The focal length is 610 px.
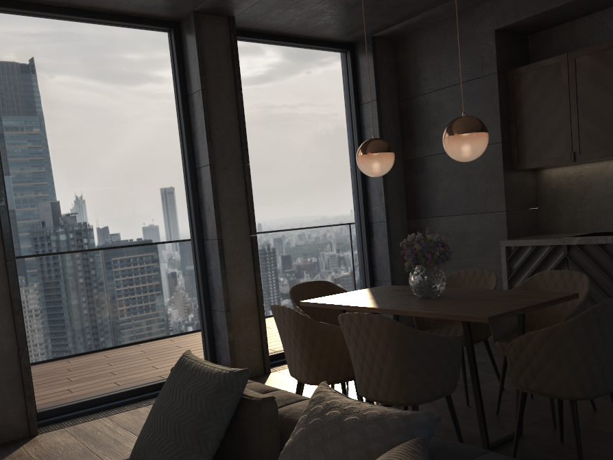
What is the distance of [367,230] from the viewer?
6285mm

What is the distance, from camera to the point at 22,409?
4.04m

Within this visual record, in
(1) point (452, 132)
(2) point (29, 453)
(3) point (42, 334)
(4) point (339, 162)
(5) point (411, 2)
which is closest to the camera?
(1) point (452, 132)

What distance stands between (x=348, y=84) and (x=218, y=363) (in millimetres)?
3083

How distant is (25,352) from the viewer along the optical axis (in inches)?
159

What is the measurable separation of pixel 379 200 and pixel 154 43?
8.38 feet

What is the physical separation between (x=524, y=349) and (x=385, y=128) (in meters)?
3.81

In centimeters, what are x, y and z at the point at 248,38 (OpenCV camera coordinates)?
(-51, -169, 554)

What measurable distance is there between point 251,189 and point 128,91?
1.23 meters

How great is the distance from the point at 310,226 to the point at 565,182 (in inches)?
92.3

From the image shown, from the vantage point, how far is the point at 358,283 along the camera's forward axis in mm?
6234

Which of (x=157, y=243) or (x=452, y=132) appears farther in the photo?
(x=157, y=243)

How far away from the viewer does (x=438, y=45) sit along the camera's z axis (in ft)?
19.2

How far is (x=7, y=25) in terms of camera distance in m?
4.40

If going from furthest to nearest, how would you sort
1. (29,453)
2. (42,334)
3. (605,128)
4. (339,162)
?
(339,162) > (605,128) > (42,334) > (29,453)

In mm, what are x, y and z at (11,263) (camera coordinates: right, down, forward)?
(-1964, 227, 4033)

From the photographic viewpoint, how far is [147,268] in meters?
4.90

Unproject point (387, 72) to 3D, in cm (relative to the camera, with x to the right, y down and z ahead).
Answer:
(82, -157, 623)

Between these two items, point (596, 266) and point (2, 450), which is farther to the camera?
point (596, 266)

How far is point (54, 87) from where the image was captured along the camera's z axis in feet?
15.0

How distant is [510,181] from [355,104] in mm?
1770

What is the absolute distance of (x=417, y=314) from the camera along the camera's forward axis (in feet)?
10.1
